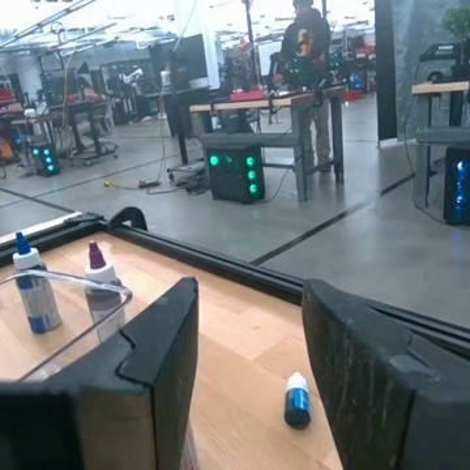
### Sideways adjustment for the small bottle near (297, 398)?
a. 6 cm to the left b. 6 cm to the right
b.

### To get the small bottle near (297, 398) straight ahead of the gripper, up or down in its camera view?
a. down b. up
a.

### Along the tool's pointing axis, how far past the tip is the small bottle near (297, 398)?
a. 2 cm b. 15 cm c. 4 cm d. 8 cm
b.

